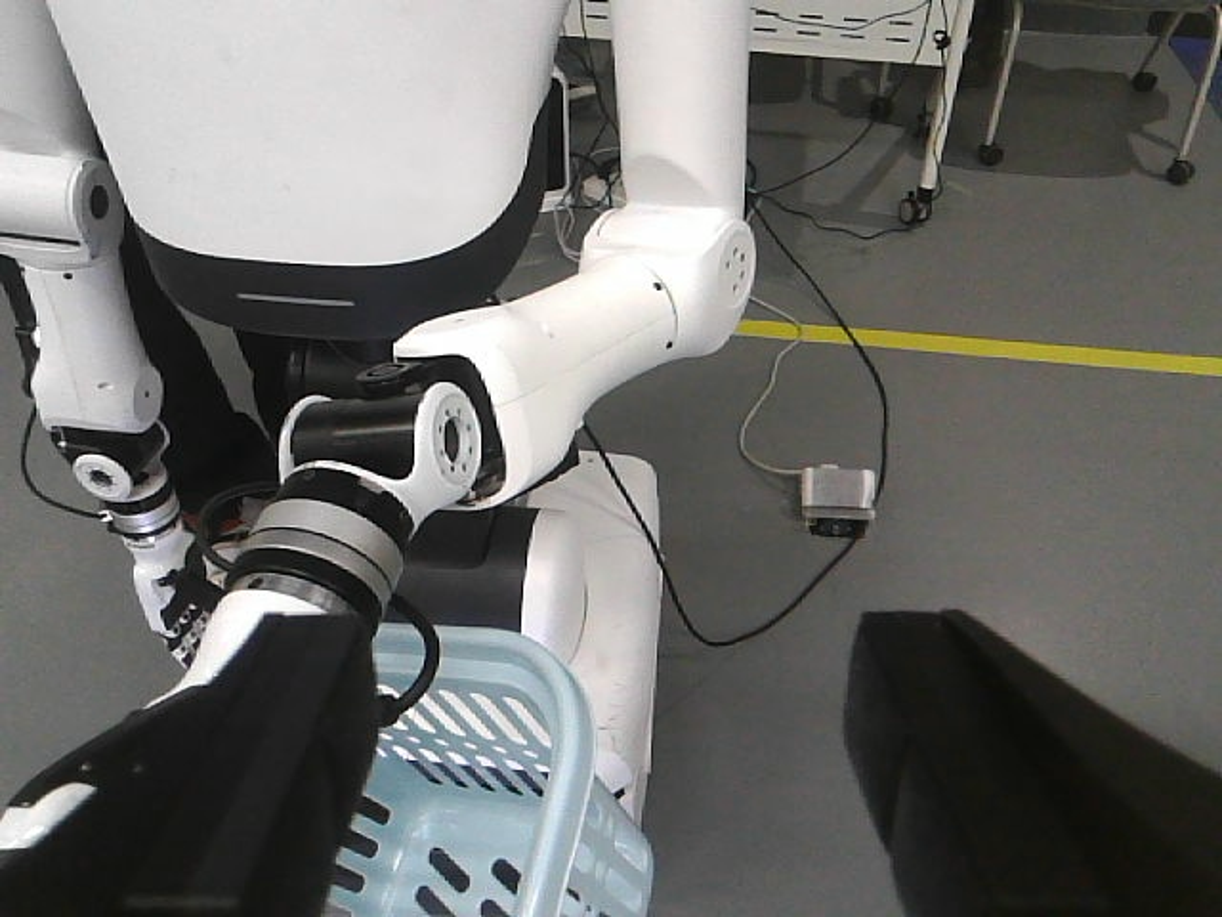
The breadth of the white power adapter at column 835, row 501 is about 4.5 inches.
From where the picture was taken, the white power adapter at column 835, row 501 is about 59.0 inches away.
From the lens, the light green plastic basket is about 21.9 inches away.
